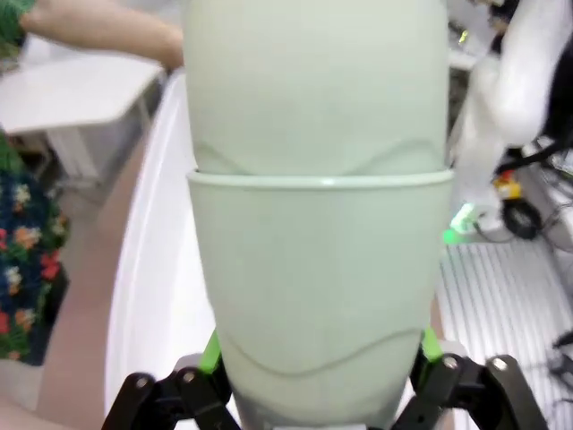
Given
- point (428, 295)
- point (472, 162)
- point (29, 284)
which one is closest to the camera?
point (428, 295)

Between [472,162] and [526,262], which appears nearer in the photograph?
[472,162]

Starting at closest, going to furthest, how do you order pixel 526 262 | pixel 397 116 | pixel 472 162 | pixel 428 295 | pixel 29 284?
pixel 397 116, pixel 428 295, pixel 29 284, pixel 472 162, pixel 526 262

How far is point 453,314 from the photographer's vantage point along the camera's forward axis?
1.963 feet

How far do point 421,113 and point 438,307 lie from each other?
472 millimetres

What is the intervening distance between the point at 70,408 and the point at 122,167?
76.94 inches

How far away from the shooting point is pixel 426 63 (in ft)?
0.204

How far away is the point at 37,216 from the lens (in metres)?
0.469

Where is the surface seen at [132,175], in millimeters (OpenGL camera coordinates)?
(-324, 97, -619)

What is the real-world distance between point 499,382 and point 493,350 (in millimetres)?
630

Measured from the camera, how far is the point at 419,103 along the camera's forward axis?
0.064m

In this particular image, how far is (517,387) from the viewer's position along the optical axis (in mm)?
70

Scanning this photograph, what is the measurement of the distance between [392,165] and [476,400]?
8.3 centimetres

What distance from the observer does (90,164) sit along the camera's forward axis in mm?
1733

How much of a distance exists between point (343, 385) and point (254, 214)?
54 millimetres

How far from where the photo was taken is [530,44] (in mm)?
399

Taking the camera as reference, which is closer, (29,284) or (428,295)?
(428,295)

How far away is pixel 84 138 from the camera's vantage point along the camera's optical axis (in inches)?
63.27

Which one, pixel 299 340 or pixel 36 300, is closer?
pixel 299 340

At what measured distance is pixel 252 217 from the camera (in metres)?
0.069

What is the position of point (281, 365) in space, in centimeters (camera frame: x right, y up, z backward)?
(-0.2, -3.8, -8.1)

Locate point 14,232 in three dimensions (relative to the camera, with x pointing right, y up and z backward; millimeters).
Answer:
(-464, -18, -410)
